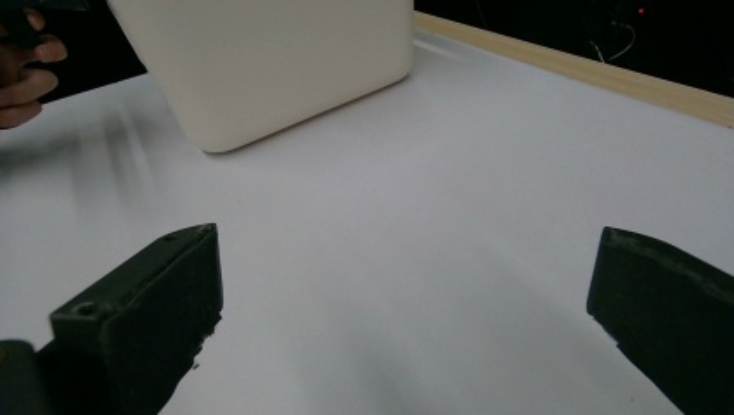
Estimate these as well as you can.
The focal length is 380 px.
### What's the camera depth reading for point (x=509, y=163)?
11.2 inches

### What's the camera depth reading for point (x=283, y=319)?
8.3 inches

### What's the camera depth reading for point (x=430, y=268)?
8.8 inches

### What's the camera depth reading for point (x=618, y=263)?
2.8 inches

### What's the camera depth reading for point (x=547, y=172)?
10.6 inches

